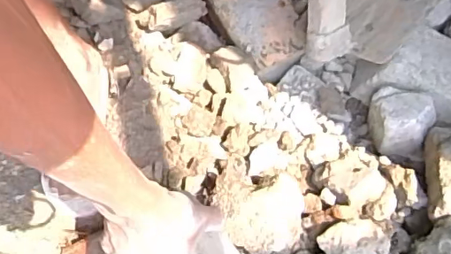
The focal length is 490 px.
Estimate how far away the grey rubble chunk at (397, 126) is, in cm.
73.2
